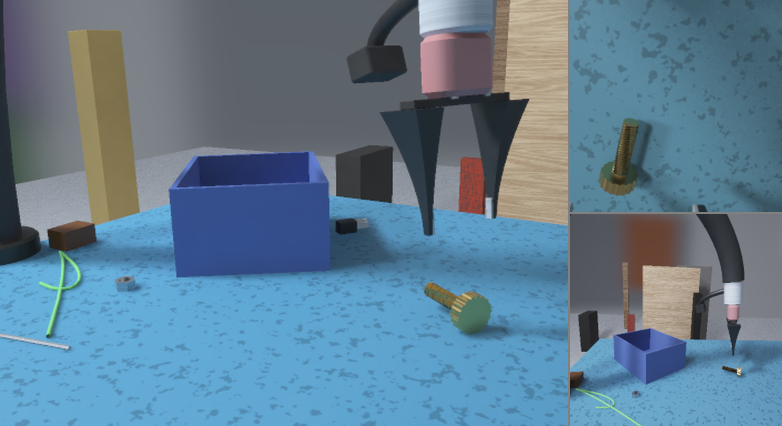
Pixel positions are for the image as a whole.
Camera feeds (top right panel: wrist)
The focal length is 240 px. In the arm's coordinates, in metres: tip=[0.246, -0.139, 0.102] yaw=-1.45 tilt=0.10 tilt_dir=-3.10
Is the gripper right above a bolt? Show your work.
Bolt: pixel (620, 172)
Going straight down, the gripper lands at: (641, 140)
Gap right in the picture ≈ -0.014 m
Gap up in the picture ≈ -0.016 m
Picture right, in the arm's axes = (cos(yaw), sin(yaw)) = (cos(-1.45), sin(-1.45)) = (0.121, -0.993)
Picture up, in the arm's axes = (-sin(yaw), cos(yaw)) = (0.993, 0.121)
Move = gap right × picture right + gap up × picture up = -0.014 × (0.121, -0.993) + (-0.016) × (0.993, 0.121) = (-0.018, 0.012) m
Target = tip + move = (0.246, -0.139) + (-0.018, 0.012) = (0.228, -0.127) m
Length of the move = √((-0.018)² + 0.012²) = 0.022 m
Lined up (within 0.02 m)? 0.022 ≥ 0.02, so no
